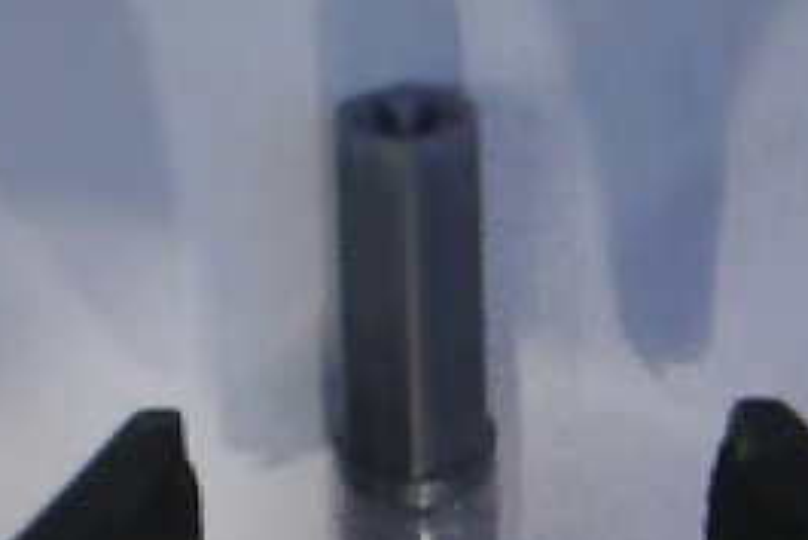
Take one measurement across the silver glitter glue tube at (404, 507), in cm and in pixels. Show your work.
Physical span ≈ 1.3 cm
Edges: (339, 510), (494, 504)
Span in pixels = √((494 - 339)² + (510 - 504)²) = 155 px
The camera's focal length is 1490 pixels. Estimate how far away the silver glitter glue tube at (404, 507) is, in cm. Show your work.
Distance from the camera = focal length · physical span / span in pixels = 1490 · 1.3 / 155 = 12.5 cm
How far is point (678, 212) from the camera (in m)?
0.127
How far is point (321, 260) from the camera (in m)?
0.129
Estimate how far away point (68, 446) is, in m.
0.137
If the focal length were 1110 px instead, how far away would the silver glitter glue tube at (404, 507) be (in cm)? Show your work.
Distance from the camera = focal length · physical span / span in pixels = 1110 · 1.3 / 155 = 9.3 cm
